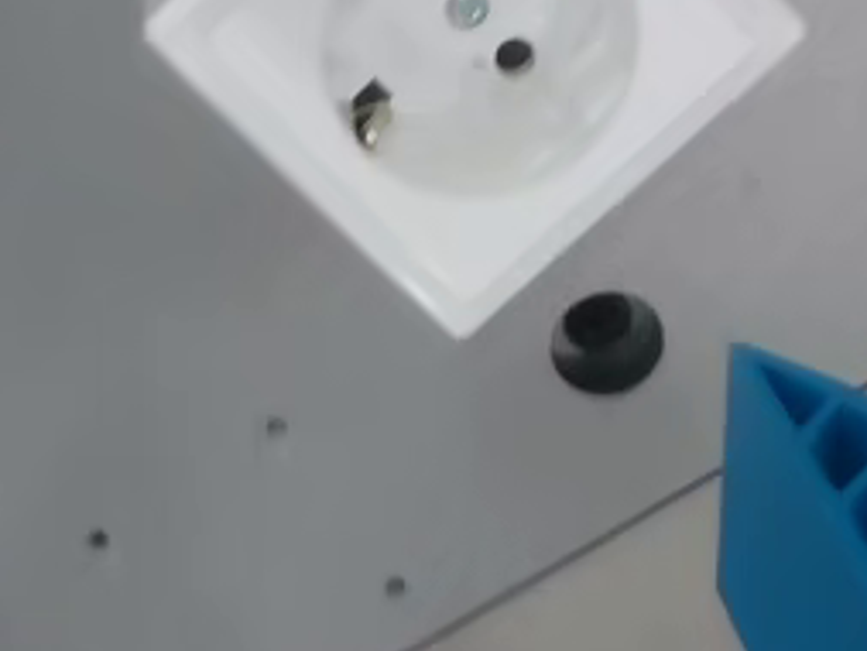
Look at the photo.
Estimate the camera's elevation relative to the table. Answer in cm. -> It's 30.4 cm up.
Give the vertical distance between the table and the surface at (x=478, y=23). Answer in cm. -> Its height is 3.3 cm.
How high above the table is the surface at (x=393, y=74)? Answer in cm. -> It's 3.7 cm up.
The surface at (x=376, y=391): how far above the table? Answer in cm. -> It's 0.0 cm up.
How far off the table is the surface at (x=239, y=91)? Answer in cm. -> Its height is 4.9 cm.
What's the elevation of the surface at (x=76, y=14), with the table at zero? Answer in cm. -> It's 0.0 cm up.
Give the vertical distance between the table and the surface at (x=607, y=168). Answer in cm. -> Its height is 5.1 cm.
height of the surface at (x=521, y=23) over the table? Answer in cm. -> It's 3.3 cm up.
